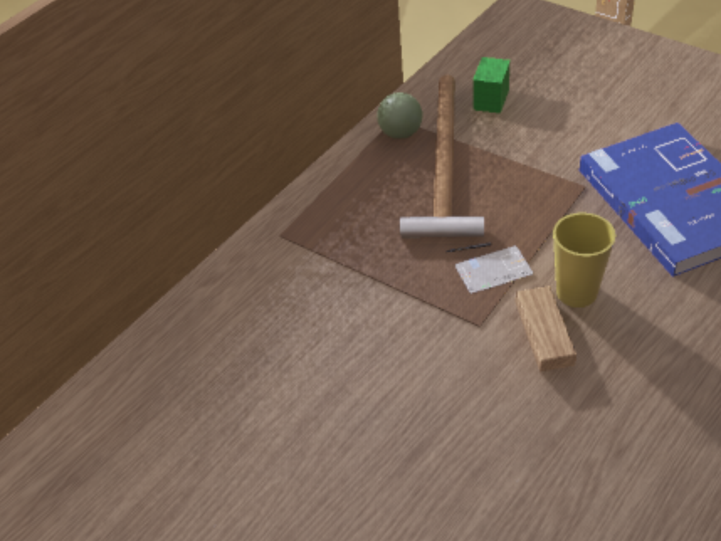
Please report the distance between the lens and the ball at [399, 115]. I need it in m. Answer in JSON. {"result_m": 1.38}
Please report the distance between the lens and the surface at [508, 279]. I need it in m. Answer in JSON. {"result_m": 1.22}
Please report the distance between the lens and the hammer at [444, 180]. I need it in m. Answer in JSON. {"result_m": 1.32}
Please report the distance between the lens and the block at [491, 84]. I need it in m. Answer in JSON. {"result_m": 1.42}
Please report the distance between the lens and the surface at [547, 200]. I need it in m. Answer in JSON. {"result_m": 1.31}
